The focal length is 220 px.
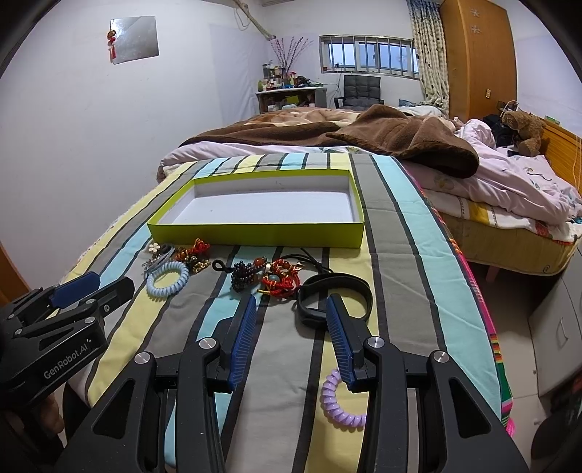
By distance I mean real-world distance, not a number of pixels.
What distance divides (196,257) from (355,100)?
104.47 inches

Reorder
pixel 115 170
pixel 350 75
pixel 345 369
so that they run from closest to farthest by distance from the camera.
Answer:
pixel 345 369 < pixel 115 170 < pixel 350 75

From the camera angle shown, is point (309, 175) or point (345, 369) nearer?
point (345, 369)

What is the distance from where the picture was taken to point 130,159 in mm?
1101

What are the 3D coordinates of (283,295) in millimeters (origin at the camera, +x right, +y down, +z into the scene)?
(-5, 45, 194)

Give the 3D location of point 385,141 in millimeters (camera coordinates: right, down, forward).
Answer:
(317, -341, 638)

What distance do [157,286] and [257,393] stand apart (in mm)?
166

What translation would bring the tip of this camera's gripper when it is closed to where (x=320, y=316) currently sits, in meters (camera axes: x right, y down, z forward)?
(0.023, 0.019, 0.035)

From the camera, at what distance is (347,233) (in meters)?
0.230

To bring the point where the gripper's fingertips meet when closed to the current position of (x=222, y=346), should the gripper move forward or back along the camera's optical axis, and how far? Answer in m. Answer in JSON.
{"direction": "back", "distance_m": 0.053}

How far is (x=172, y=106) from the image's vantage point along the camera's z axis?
1273 mm

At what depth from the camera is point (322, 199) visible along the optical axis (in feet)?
1.079

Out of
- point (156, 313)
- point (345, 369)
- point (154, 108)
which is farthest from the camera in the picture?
point (154, 108)

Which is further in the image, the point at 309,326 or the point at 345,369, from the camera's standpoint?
the point at 309,326

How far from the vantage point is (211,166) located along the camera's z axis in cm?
50.7

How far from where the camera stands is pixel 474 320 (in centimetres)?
14.2

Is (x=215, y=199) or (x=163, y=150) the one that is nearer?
(x=215, y=199)

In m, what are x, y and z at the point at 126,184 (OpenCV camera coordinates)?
(-1.051, -0.387, 1.124)

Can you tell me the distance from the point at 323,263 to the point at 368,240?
6.6cm

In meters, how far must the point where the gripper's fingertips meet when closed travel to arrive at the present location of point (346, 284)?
0.084

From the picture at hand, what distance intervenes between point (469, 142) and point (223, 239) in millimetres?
1035

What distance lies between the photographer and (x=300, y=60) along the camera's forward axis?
6.891 feet

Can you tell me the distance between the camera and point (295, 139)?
81.9 centimetres

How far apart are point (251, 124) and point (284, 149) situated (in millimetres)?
361

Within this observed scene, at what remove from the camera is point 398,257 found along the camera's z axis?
220 millimetres

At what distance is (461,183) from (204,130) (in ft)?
6.204

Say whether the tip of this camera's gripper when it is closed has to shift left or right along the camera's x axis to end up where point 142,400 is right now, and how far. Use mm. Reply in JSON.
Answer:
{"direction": "left", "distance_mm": 45}
